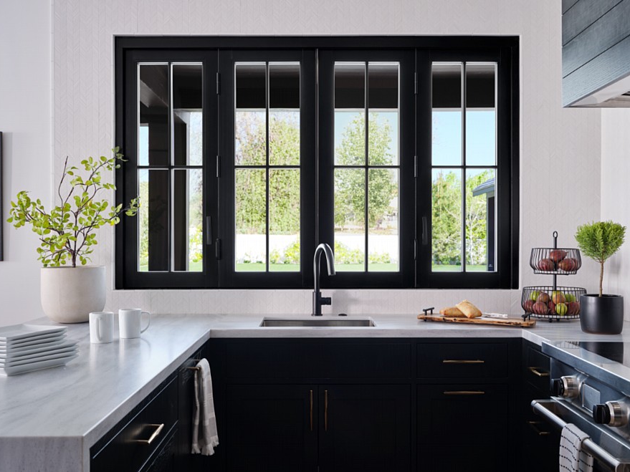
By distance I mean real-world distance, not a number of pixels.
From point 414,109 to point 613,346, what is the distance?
165cm

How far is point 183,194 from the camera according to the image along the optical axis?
3230 millimetres

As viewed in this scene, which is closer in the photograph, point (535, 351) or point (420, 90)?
point (535, 351)

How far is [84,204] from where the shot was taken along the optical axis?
2894 mm

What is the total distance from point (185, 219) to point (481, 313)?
1.70 metres

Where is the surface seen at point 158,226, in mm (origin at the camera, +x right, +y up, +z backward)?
(-889, 53, -3228)

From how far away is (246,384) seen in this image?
2.62 metres

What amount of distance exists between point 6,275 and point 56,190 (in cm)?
57

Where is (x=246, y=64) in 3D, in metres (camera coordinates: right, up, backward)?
(-0.39, 0.98, -3.23)

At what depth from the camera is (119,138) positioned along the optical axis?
3191 mm

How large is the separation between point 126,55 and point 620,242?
9.02ft

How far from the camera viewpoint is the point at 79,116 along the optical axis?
10.3 feet

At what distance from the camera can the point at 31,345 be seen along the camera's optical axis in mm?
1652

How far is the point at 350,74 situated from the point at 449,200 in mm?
913

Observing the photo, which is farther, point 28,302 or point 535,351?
point 28,302

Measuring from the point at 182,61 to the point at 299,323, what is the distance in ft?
5.33

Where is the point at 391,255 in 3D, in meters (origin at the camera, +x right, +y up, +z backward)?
(0.44, -0.11, -3.23)

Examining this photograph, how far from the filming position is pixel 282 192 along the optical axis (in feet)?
10.6

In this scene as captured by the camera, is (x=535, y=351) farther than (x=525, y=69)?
No

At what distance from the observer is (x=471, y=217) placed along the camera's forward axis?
3231 mm

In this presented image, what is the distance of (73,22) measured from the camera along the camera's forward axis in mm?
3150
